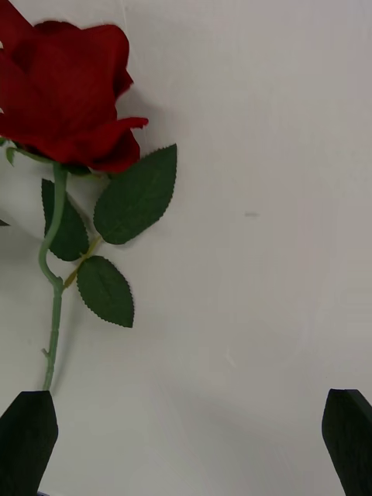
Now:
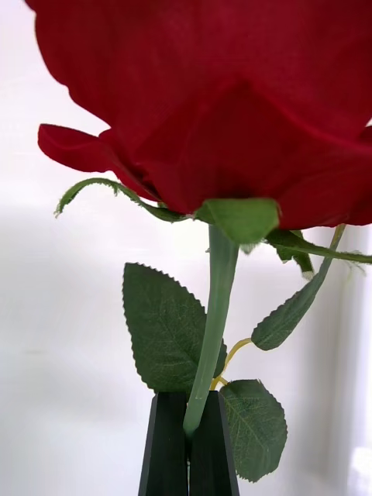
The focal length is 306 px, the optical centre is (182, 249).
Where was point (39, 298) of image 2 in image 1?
[264, 148]
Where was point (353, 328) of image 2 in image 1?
out of view
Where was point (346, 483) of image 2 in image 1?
out of view
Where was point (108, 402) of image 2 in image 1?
[319, 291]
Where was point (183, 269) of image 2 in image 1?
out of view
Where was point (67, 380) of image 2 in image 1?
[276, 255]
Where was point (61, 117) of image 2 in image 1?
out of view
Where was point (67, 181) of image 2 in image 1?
out of view
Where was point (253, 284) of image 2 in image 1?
out of view
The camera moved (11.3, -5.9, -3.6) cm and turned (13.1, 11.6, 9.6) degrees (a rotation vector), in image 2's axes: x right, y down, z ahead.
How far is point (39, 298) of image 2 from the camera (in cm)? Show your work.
Same point in image 1: (264, 148)
Lens distortion: small
Without the rotation = (264, 148) rotated by (-13.1, -11.6, -9.6) degrees = (187, 217)
Disparity in x = 187 - 39 = 148 px
Pixels from centre = 187 - 182 = 5 px
Depth = (focal length * move right - pixels from centre * move ahead) / disparity = (306 * 11.3 - 5 * (-3.6)) / 148 = (3457.8 - (-18)) / 148 = 3475.8 / 148 = 23.5 cm
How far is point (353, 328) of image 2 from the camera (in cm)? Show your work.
Same point in image 1: out of view, so can't triangulate
Estimated depth ~ 25.2 cm
